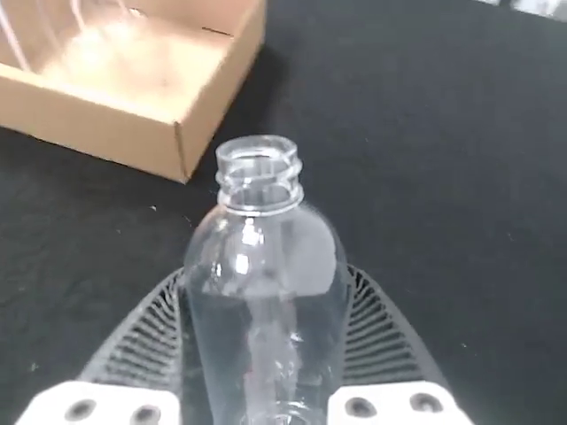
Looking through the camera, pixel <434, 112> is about 0.29 m away.
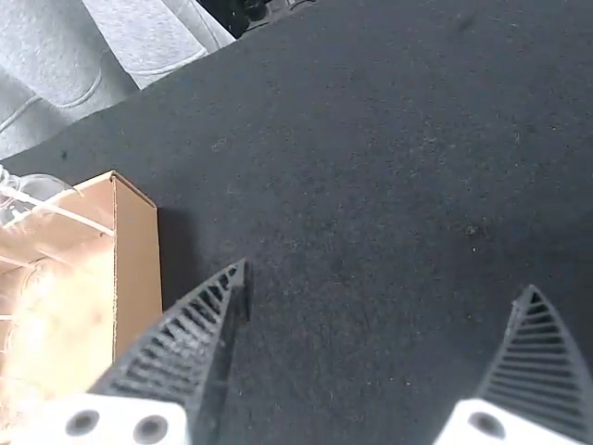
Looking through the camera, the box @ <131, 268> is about 0.25 m away.
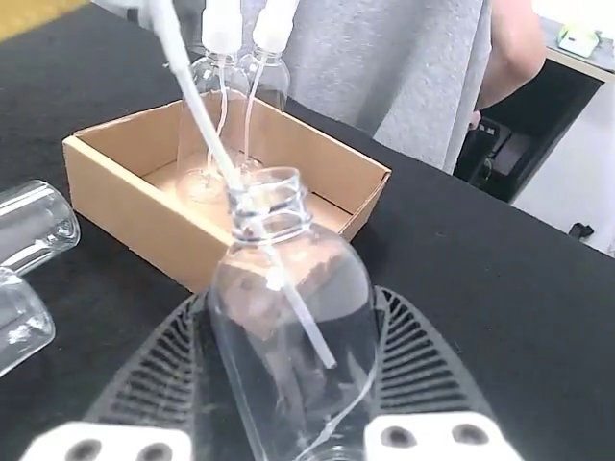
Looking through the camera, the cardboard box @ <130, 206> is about 0.24 m away.
